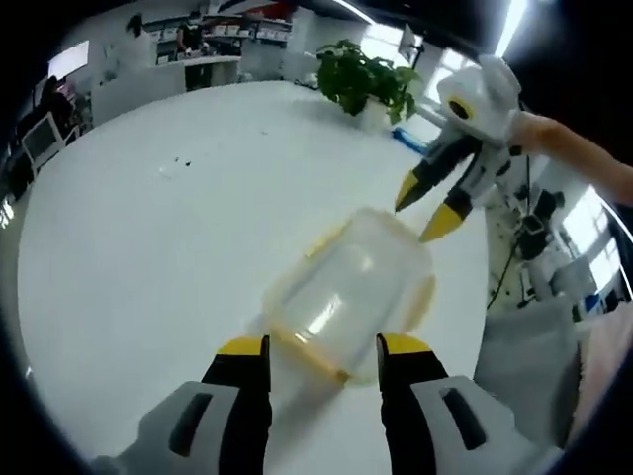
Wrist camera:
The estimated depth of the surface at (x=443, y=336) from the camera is 24 cm.
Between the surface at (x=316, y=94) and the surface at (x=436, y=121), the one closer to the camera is the surface at (x=316, y=94).
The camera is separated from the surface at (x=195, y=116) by 44 cm.
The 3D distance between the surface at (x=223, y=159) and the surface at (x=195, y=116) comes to 29 cm.
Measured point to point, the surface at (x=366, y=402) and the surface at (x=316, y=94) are 111 cm apart.
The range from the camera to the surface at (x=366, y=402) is 17 cm.
